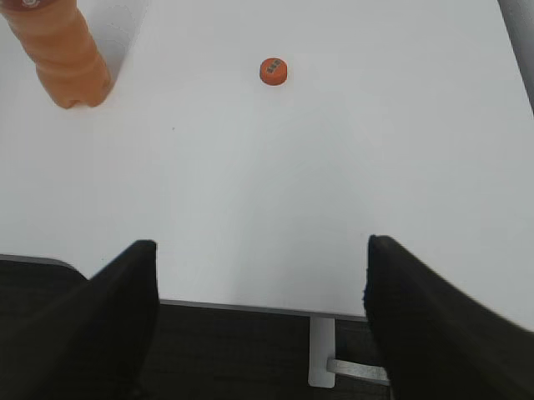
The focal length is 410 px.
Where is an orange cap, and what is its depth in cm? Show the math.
Location: (273, 71)
Endpoints: (260, 72), (287, 72)
Span in pixels = 287 - 260 = 27 px
Actual span ~ 2.8 cm
Distance = focal length * actual span / span in pixels = 410 * 2.8 / 27 = 42.5 cm
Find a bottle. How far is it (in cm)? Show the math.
Location: (51, 28)
Endpoints: (34, 61), (88, 30)
Span in pixels = sqrt((88 - 34)**2 + (61 - 30)**2) = 62 px
Actual span ~ 5.3 cm
Distance = focal length * actual span / span in pixels = 410 * 5.3 / 62 = 35.0 cm
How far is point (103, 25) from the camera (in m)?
0.47
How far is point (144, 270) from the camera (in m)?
0.10
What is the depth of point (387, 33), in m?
0.49
